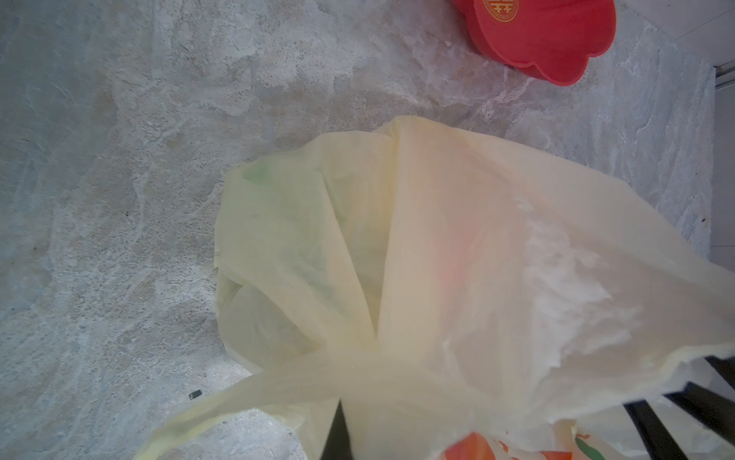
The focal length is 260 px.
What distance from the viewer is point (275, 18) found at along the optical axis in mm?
217

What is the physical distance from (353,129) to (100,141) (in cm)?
18.7

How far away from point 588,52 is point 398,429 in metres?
0.41

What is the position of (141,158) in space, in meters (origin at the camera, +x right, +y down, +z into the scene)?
(-0.158, -0.054, 0.187)

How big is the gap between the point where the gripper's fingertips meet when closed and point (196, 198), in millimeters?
180

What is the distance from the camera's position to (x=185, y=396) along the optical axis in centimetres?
19.3

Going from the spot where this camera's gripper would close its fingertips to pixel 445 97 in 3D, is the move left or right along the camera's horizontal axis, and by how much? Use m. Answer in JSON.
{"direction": "right", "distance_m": 0.090}

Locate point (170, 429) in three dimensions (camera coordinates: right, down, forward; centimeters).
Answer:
(-13.8, 13.1, 18.8)

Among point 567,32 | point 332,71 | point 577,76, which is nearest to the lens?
point 332,71

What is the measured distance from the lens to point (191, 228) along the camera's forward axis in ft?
0.64

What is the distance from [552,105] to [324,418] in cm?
40.5

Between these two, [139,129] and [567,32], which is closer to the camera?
[139,129]

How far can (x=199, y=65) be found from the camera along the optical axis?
0.653ft

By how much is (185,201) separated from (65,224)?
0.07 metres

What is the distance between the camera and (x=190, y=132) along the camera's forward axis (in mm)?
197

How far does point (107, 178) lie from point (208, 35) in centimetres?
12.6

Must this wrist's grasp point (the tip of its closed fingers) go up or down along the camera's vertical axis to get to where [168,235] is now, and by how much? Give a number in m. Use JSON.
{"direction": "up", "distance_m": 0.052}

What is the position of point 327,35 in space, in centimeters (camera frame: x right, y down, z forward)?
(-2.9, -17.0, 23.1)

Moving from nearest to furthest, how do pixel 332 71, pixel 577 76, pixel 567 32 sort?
pixel 332 71, pixel 577 76, pixel 567 32

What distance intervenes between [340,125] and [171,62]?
5.27 inches

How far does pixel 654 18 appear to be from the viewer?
39.8cm

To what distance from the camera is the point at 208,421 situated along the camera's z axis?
19.3cm

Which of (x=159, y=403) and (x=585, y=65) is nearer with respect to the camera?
(x=159, y=403)

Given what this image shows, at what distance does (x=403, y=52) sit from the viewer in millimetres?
256

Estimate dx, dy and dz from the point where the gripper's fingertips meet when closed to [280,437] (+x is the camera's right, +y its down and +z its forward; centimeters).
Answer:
(-6.6, 10.5, 11.9)

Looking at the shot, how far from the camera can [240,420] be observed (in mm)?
204

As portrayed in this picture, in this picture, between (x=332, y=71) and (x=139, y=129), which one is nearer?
(x=139, y=129)
